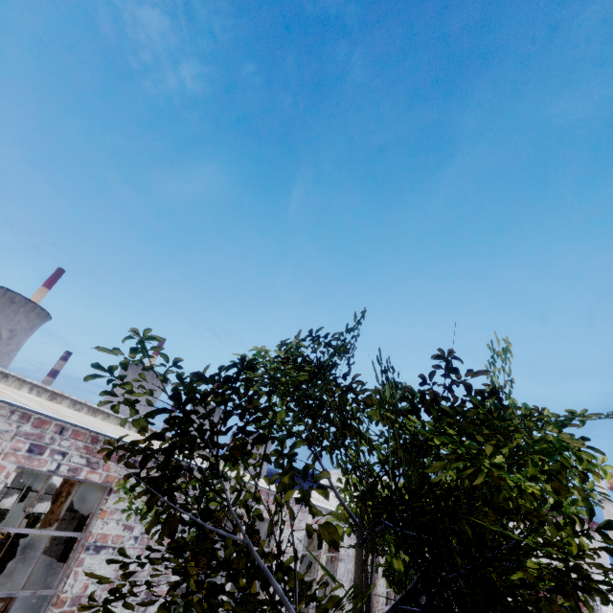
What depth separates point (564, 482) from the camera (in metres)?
2.85

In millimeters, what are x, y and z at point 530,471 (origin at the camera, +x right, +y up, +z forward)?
(1531, -1131, 2098)

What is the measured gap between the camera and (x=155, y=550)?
3045 mm

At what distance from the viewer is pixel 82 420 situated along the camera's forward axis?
6816 mm

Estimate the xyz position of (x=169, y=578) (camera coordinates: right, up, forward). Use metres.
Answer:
(-2.99, -5.92, 6.66)

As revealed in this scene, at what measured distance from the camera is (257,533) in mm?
3438

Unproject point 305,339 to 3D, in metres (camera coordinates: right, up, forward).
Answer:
(-0.03, -0.61, 5.66)

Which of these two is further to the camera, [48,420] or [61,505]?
[61,505]

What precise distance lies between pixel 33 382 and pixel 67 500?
19.8 metres

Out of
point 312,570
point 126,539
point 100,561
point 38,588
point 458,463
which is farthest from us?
point 312,570

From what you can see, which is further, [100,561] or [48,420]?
[100,561]

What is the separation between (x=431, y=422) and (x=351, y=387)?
1892mm

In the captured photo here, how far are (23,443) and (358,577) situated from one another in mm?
5366

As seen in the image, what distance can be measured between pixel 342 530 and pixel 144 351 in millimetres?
4915

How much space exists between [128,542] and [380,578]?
59.3 ft

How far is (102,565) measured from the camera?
5.59 meters

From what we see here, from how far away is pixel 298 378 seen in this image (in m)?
4.44

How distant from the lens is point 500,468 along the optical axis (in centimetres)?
225

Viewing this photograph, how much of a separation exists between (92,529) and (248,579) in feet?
12.3

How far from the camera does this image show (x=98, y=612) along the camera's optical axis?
2.07 metres

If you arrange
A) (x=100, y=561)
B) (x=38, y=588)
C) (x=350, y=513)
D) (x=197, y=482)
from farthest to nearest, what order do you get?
(x=38, y=588), (x=100, y=561), (x=197, y=482), (x=350, y=513)

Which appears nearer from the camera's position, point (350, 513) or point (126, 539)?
point (350, 513)

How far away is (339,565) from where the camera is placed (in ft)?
44.5
